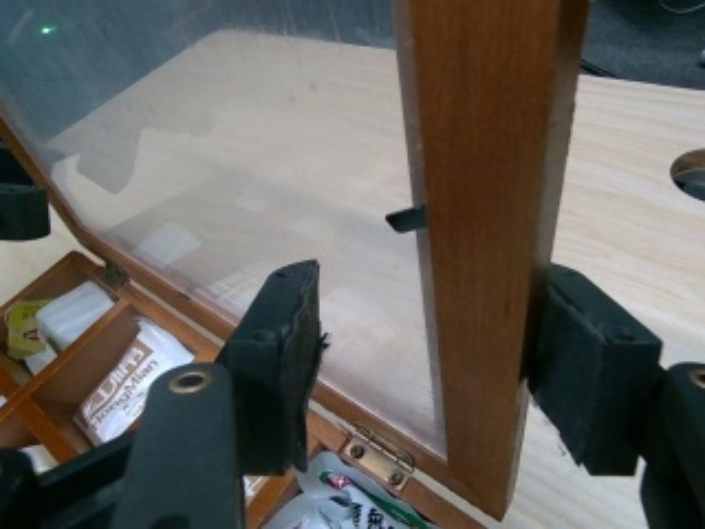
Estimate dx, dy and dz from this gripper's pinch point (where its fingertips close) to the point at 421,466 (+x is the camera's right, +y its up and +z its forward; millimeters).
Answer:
(7, -58, 40)

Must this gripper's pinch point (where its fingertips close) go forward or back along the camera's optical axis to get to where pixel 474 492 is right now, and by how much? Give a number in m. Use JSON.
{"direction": "forward", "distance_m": 0.021}

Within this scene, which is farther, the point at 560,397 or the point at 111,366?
the point at 111,366

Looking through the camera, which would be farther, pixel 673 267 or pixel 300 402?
pixel 673 267

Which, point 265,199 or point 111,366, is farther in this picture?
point 111,366

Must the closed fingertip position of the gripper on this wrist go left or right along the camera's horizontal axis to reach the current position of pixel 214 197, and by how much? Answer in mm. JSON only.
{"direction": "left", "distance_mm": 50}

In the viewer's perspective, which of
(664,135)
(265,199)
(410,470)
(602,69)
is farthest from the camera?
(602,69)

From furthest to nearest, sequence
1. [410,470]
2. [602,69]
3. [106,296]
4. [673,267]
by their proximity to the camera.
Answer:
[602,69] → [106,296] → [673,267] → [410,470]

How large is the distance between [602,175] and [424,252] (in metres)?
0.258

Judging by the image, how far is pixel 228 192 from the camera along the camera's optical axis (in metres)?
0.114

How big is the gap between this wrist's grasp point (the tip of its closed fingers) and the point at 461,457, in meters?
0.043

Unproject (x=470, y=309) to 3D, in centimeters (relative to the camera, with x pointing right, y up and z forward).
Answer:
(1.9, -0.7, 7.7)

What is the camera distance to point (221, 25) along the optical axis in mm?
76

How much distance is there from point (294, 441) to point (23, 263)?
0.377 meters

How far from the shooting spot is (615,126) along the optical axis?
0.310 m

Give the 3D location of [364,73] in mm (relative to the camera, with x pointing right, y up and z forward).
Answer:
(2, 25, 62)

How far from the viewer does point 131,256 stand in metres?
0.239

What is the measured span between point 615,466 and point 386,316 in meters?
0.047

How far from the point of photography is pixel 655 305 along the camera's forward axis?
22.4 centimetres

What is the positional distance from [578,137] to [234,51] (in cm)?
29.6

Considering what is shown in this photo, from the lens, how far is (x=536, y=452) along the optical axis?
0.196 m

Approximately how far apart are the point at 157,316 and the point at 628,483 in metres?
0.212

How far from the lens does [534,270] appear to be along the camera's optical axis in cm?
6.5

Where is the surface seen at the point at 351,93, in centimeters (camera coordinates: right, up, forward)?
(0.0, 2.3, 6.6)

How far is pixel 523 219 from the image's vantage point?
0.195 feet

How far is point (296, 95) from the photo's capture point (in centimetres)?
7.3

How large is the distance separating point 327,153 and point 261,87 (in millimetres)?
15
